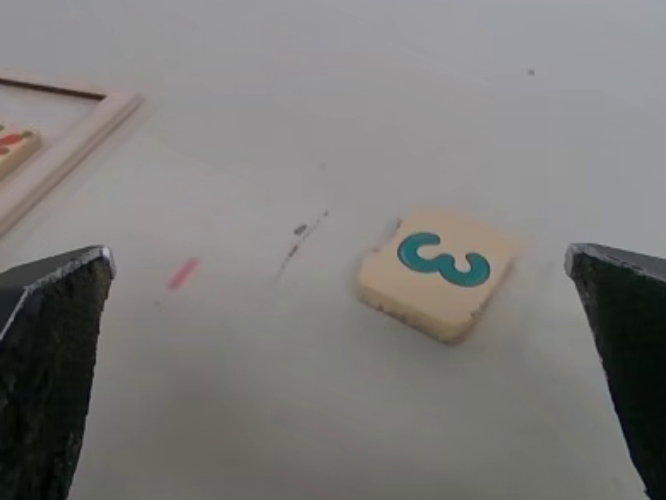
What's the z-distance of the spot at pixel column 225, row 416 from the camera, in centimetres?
Somewhere near 12 cm.
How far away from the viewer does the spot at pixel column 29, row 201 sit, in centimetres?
17 cm, roughly.
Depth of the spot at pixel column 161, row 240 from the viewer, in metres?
The spot at pixel column 161, row 240 sits about 0.16 m away.
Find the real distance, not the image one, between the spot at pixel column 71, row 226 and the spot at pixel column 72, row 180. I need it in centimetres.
They're about 2 cm apart.
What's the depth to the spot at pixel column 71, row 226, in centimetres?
Around 17 cm.
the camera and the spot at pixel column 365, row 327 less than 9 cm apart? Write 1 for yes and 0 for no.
0
